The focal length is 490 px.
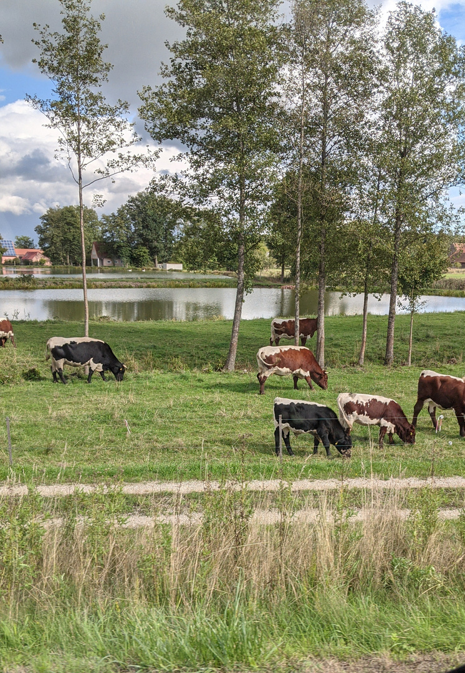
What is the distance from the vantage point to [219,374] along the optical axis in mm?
20266

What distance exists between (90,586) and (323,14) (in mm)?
21977

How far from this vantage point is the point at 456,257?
24.8 metres

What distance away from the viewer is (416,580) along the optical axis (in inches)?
212

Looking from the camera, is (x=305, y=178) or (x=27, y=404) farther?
(x=305, y=178)

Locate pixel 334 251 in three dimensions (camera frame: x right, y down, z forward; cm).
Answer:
(464, -387, 2242)

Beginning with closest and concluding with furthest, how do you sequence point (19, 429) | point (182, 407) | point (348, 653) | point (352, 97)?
point (348, 653), point (19, 429), point (182, 407), point (352, 97)

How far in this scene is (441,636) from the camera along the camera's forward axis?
4328 mm

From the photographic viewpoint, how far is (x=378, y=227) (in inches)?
865

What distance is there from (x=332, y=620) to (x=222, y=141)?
18.6 metres

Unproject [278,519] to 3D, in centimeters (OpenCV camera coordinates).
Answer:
(63, 253, 680)

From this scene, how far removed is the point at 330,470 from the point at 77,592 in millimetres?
6034

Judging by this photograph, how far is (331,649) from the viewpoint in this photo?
13.7 feet

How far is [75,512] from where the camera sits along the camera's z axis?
240 inches

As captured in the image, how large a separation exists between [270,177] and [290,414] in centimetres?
1151

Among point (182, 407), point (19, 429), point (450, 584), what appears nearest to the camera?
point (450, 584)

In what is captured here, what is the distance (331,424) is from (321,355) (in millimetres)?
11294

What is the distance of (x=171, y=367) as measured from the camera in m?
21.8

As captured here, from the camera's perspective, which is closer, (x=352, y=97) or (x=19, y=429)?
(x=19, y=429)

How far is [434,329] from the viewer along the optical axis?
3055 cm

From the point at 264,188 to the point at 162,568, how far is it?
1732 centimetres

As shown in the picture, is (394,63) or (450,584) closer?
(450,584)

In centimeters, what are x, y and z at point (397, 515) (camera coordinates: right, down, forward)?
(213, 231, 637)
